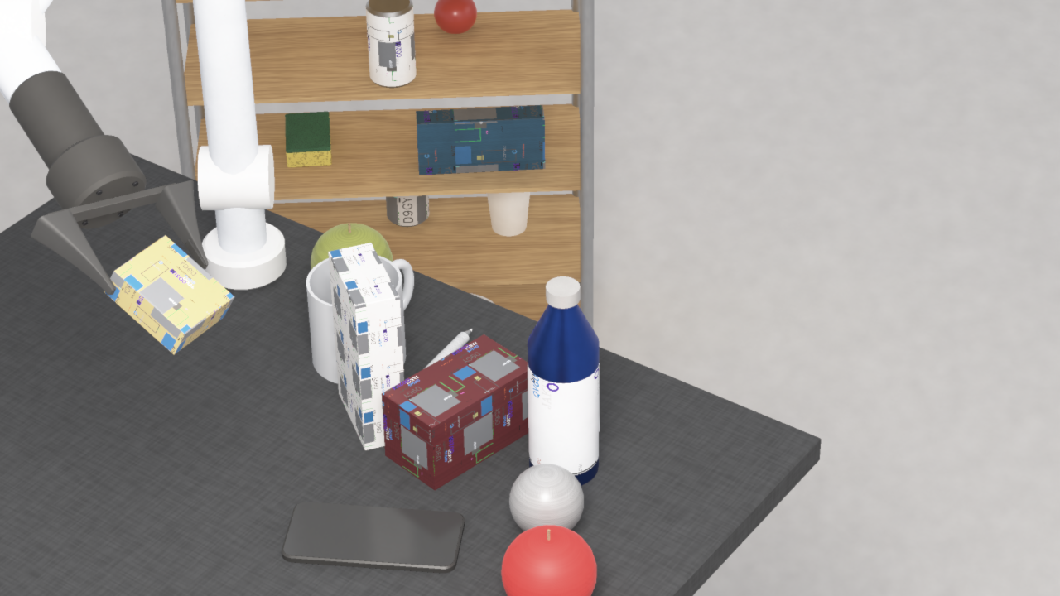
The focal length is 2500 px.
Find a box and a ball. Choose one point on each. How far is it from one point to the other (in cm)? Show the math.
Box: pixel (456, 411), depth ≈ 225.9 cm
Ball: pixel (546, 497), depth ≈ 219.0 cm
Offset in the image plane ≈ 10.8 cm
Depth offset = 225.9 - 219.0 = 6.9 cm
Total distance = √(offset in the image plane² + depth offset²) = √(10.8² + 6.9²) = 12.8 cm
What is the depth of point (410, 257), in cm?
377.7
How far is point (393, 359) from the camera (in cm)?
228.3
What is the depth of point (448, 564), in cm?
219.5
